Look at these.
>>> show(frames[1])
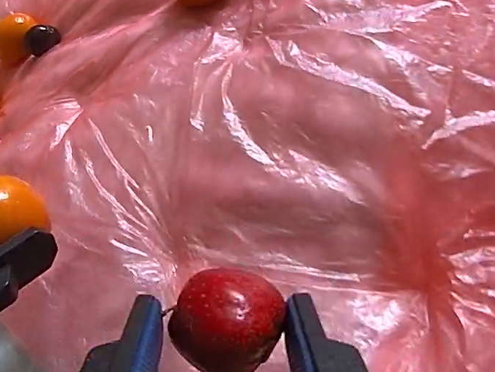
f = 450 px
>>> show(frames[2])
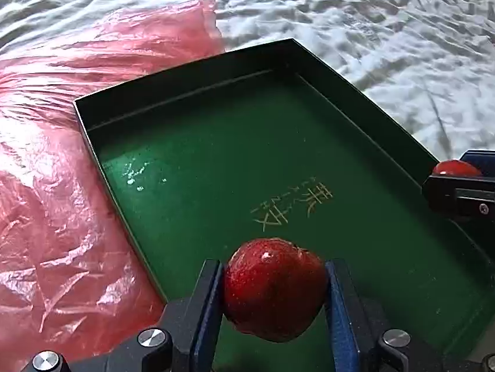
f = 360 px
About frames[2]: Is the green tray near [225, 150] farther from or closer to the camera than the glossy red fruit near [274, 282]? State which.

farther

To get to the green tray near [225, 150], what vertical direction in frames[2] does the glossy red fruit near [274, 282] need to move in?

up

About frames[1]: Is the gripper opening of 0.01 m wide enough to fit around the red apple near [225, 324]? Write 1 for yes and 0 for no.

0

